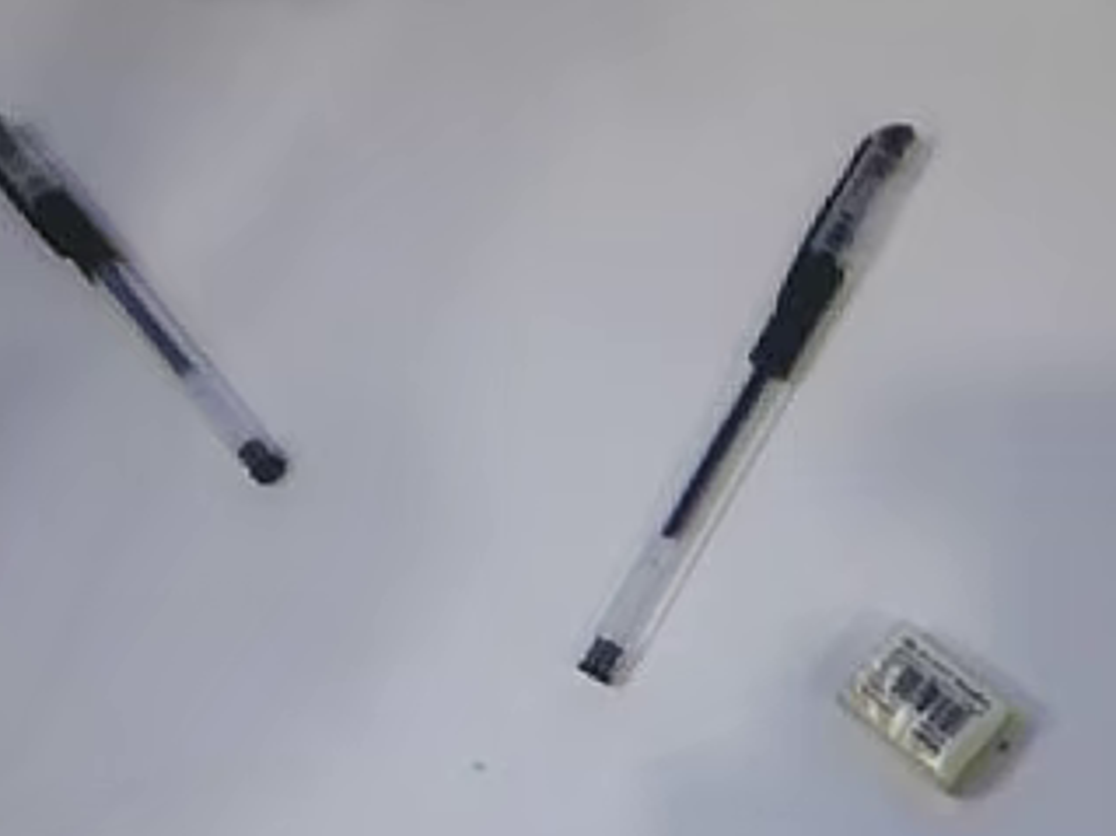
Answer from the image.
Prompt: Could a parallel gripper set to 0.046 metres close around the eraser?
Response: Yes.

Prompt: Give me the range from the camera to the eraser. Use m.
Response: 0.359 metres.

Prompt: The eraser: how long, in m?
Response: 0.033 metres.

